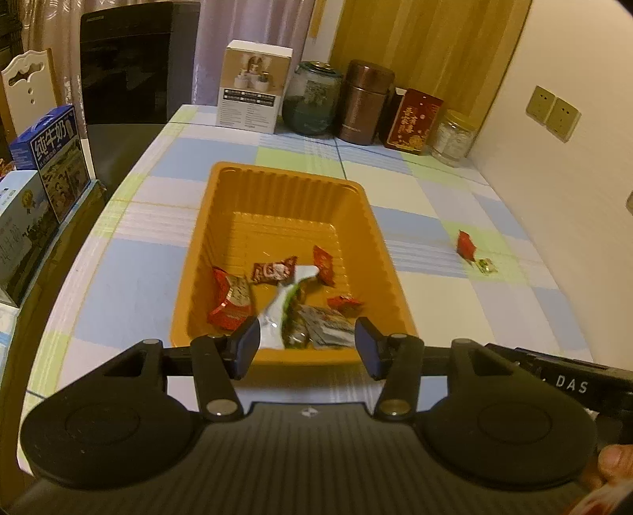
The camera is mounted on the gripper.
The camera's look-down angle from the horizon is 45°.
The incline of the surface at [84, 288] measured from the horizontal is 0°.
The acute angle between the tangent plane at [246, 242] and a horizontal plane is 3°.
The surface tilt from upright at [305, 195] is 15°.
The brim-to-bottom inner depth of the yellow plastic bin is 0.064 m.
